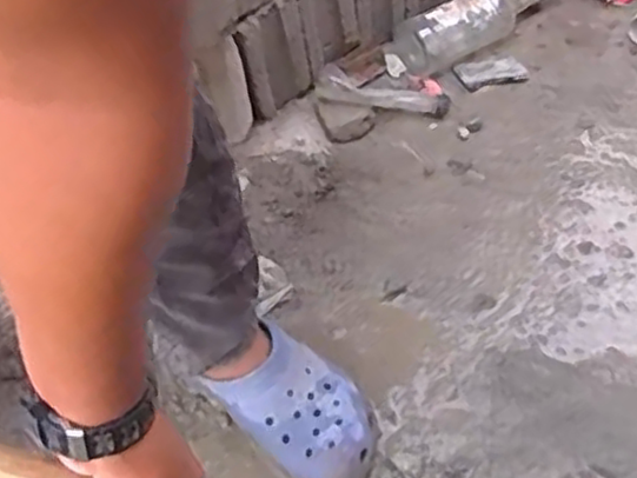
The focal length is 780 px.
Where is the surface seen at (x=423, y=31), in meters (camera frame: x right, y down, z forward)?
(0.158, -0.313, 1.130)

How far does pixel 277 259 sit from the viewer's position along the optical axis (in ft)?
3.347

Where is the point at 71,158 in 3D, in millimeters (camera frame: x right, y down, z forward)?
(-95, -32, 300)

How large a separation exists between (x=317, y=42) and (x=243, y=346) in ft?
1.610

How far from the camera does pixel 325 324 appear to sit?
3.135 ft

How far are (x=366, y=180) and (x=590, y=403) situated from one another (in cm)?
41.3

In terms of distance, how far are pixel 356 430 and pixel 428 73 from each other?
59.1cm

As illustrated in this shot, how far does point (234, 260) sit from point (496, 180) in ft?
1.596

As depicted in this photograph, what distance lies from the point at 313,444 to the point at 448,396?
0.167 meters

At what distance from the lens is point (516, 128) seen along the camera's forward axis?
1.125m

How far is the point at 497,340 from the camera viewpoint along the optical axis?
2.999 feet

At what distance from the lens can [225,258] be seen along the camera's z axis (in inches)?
27.74

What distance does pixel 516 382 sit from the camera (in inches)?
34.39

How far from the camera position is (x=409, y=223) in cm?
104.7

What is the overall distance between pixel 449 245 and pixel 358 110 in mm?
244

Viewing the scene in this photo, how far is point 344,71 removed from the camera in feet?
3.706

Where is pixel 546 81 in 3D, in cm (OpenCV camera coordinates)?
(35.5, -24.5, 117.5)

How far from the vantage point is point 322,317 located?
0.962m
